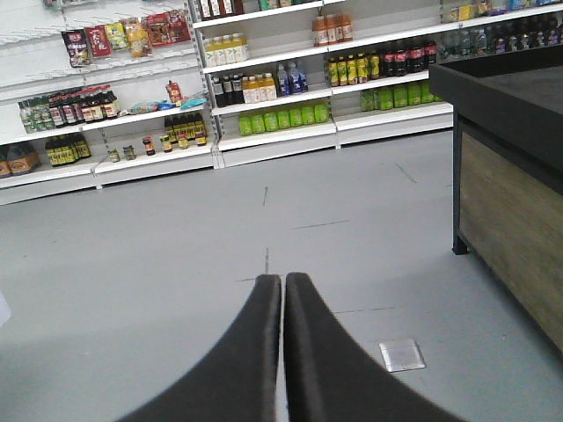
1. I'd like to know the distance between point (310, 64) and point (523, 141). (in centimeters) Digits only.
259.1
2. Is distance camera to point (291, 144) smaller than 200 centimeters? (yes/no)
no
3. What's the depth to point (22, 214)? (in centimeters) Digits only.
305.8
